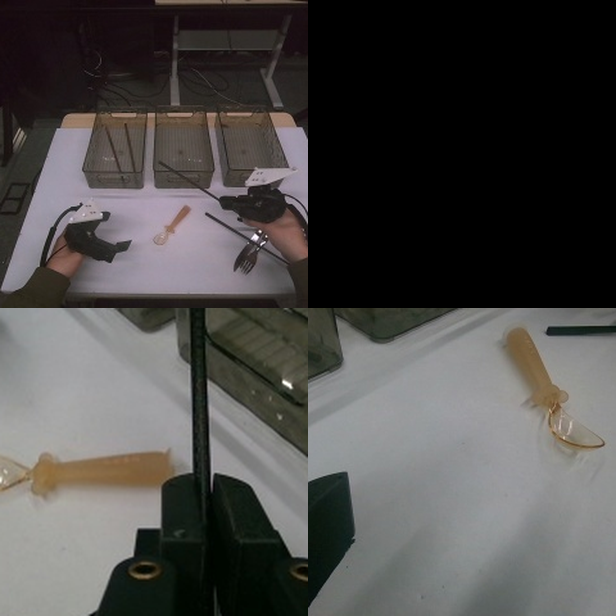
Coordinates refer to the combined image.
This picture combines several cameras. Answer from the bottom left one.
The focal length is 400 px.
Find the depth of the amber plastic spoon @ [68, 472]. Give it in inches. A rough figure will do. 9 inches
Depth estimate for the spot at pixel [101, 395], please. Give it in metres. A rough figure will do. 0.27 metres
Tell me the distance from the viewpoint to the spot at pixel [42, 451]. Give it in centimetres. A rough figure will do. 25 centimetres
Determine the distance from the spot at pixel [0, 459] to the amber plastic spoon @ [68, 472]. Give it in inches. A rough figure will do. 2 inches
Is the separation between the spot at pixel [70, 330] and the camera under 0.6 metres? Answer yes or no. yes
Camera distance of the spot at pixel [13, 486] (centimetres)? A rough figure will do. 23 centimetres
